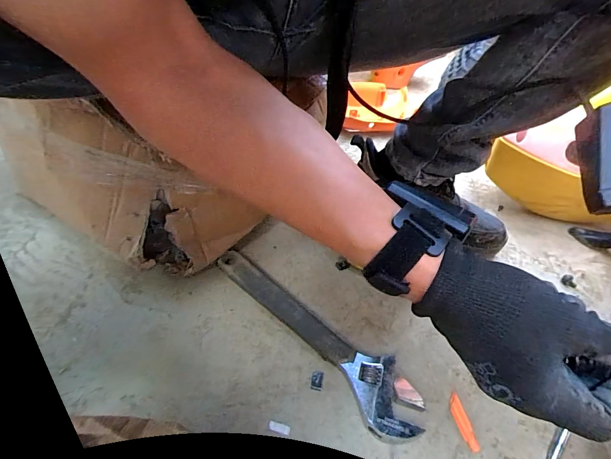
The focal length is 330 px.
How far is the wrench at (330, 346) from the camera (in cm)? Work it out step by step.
Edges: (234, 250), (411, 440)
Physical size across the line of sight ≈ 29.8 cm
Apparent size = √((411 − 234)² + (440 − 250)²) = 260 px
Depth = focal length × physical size / apparent size = 330 × 29.8 / 260 = 37.8 cm
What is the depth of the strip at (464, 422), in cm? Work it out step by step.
Edges: (450, 395), (476, 452)
Physical size across the line of sight ≈ 6.2 cm
Apparent size = √((476 − 450)² + (452 − 395)²) = 63 px
Depth = focal length × physical size / apparent size = 330 × 6.2 / 63 = 32.5 cm
